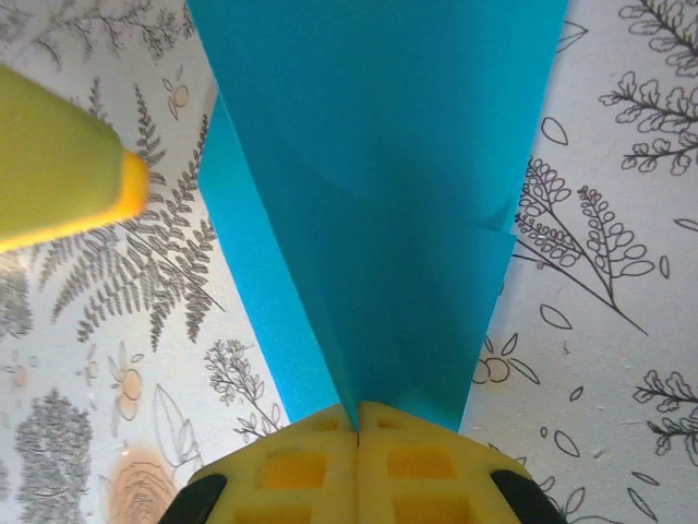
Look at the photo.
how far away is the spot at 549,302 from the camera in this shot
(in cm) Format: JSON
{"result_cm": 8.3}

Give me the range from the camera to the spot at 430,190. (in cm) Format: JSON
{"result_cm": 9.3}

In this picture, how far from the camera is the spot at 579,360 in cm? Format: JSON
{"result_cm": 8.0}

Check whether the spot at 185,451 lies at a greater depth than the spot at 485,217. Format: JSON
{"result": true}

